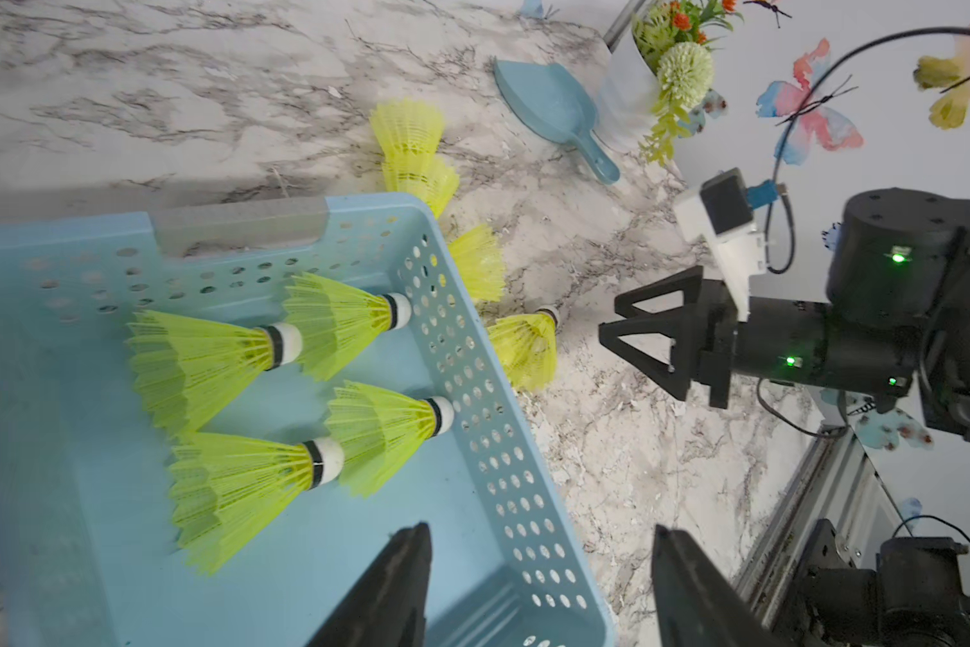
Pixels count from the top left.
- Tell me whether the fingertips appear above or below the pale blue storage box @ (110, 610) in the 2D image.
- Above.
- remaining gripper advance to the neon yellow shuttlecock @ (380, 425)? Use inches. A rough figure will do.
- Approx. 6 inches.
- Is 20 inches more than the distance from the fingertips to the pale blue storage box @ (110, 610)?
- Yes
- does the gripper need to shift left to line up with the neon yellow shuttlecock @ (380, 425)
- Yes
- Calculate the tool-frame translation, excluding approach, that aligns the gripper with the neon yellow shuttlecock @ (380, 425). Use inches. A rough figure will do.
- Left 4 inches, down 4 inches.
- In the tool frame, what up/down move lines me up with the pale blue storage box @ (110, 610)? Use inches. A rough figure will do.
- Down 5 inches.
